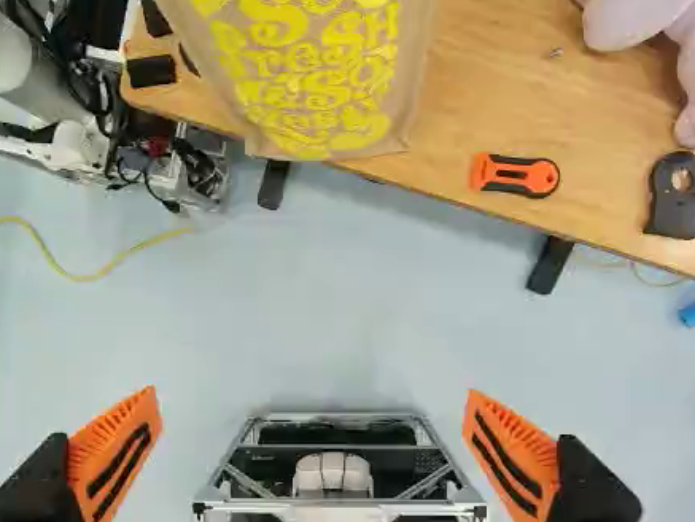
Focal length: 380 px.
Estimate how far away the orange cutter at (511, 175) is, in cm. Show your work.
Real size ≈ 10.9 cm
Edge pixels: (471, 171), (558, 181)
Size in pixels = √((558 − 471)² + (181 − 171)²) = 88 px
Depth = focal length × real size / size in pixels = 380 × 10.9 / 88 = 47.1 cm
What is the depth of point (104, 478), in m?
0.132
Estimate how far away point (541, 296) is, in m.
1.168
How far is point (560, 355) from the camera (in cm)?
117.6
